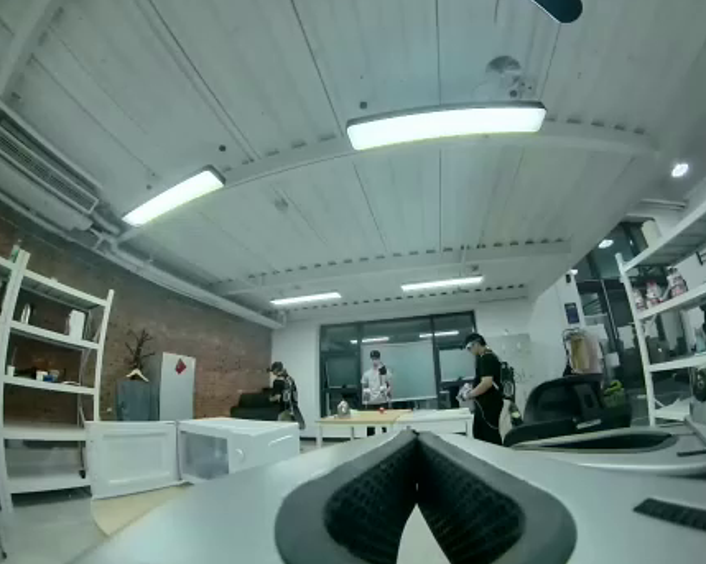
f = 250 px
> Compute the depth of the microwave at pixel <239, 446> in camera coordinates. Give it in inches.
27.3 in.
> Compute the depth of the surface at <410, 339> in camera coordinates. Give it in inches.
200.6 in.
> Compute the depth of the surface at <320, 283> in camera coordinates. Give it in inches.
173.4 in.
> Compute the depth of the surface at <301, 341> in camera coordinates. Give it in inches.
220.7 in.
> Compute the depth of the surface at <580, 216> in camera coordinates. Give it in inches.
87.7 in.
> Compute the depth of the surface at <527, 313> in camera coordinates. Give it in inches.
169.2 in.
